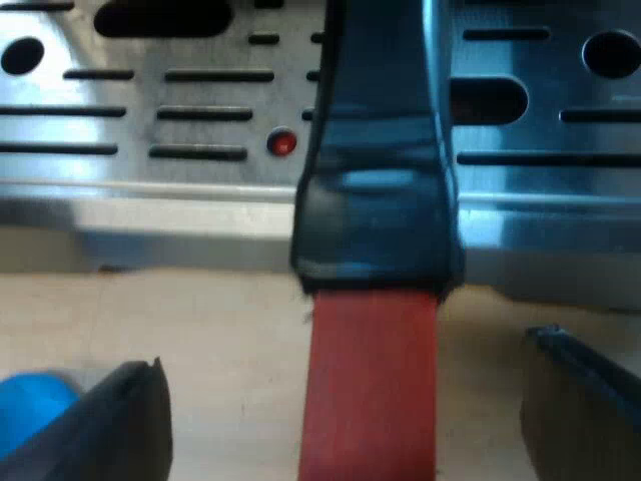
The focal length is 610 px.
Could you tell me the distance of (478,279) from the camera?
0.717 feet

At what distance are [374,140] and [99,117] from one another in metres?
0.166

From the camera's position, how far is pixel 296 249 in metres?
0.094

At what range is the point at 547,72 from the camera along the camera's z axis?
0.209 meters

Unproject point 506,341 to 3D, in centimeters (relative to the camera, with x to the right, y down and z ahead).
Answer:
(6.9, 3.5, 23.9)

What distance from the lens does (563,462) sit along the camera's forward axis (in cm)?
9.4

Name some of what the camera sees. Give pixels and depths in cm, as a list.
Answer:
- slotted drip tray [150, 110]: 22.8 cm
- blue tamper [30, 412]: 23.3 cm

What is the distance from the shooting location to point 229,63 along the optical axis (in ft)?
0.754

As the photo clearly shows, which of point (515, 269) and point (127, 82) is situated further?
point (127, 82)

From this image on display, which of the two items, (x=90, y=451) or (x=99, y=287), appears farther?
(x=99, y=287)

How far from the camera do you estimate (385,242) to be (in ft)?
0.301

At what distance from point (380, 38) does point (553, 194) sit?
0.114 m

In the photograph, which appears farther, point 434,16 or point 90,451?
point 434,16

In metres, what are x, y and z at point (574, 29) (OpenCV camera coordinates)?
(0.084, -0.076, 0.212)

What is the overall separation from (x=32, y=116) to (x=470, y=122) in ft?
0.534

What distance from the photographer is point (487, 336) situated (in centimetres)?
24.0

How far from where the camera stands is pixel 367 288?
0.093m
